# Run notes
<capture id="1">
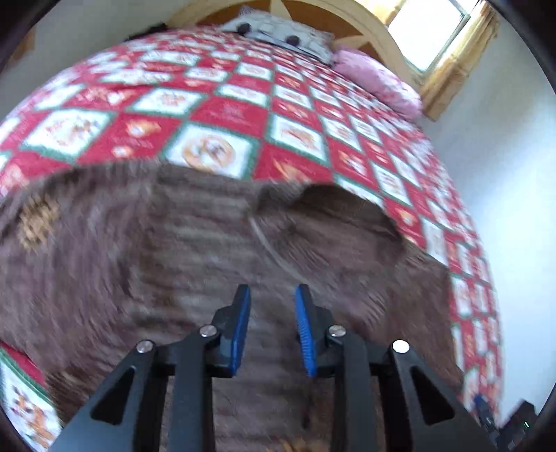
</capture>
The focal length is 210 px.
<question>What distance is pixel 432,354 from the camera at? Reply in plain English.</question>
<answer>About 159 mm.</answer>
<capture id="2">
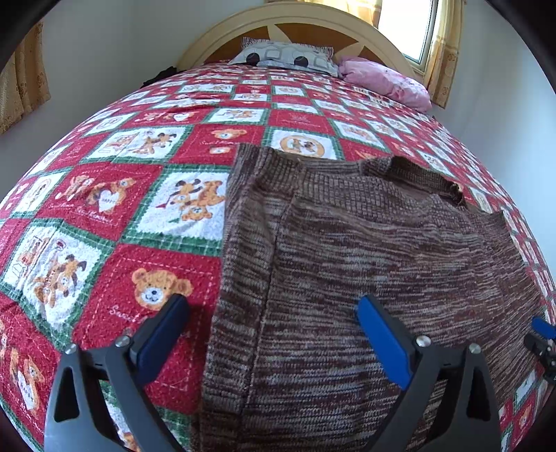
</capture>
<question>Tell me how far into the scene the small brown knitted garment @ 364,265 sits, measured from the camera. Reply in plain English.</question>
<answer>It's 120 mm away.</answer>
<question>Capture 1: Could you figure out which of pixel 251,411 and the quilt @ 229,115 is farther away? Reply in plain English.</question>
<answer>It's the quilt @ 229,115.</answer>
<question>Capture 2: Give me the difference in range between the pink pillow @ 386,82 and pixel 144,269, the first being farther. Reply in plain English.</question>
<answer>Around 672 mm deeper.</answer>
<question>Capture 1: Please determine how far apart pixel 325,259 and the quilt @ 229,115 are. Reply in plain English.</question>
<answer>The distance is about 204 mm.</answer>
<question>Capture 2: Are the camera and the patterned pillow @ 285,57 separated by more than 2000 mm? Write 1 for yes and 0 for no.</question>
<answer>0</answer>
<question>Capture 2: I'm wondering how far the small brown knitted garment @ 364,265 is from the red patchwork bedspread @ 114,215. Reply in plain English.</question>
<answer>Best guess: 189 mm.</answer>
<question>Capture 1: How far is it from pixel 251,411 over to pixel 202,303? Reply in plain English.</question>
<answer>Looks like 76 mm.</answer>
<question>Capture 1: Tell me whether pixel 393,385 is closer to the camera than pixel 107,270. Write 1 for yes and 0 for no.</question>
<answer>1</answer>
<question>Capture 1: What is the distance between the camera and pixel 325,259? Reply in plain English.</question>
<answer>171 mm or so.</answer>
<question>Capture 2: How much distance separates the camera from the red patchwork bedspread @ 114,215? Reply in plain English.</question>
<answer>Its depth is about 139 mm.</answer>
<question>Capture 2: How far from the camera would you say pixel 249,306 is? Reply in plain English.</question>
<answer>92 mm from the camera.</answer>
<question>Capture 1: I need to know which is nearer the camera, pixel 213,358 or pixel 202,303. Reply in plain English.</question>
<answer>I'd say pixel 213,358.</answer>
